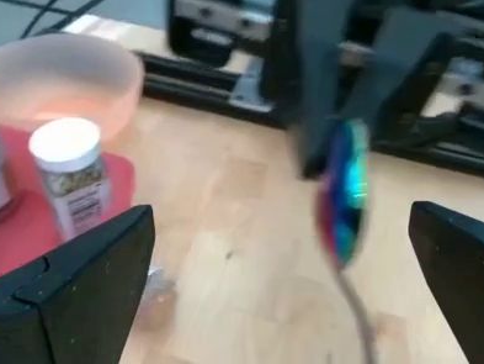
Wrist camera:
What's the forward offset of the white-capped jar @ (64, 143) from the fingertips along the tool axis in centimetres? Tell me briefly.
16.0 centimetres in the pointing direction.
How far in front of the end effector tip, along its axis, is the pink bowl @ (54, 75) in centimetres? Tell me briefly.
37.2 centimetres.
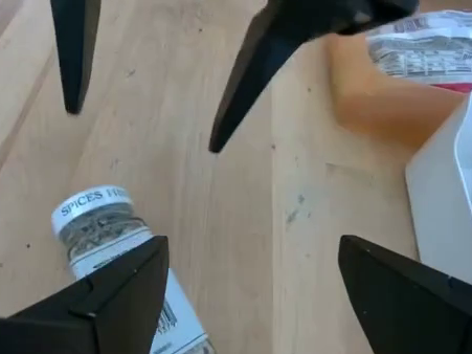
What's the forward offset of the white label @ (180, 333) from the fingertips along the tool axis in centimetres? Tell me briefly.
2.5 centimetres in the pointing direction.
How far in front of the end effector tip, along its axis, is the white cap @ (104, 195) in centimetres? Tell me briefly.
7.2 centimetres.
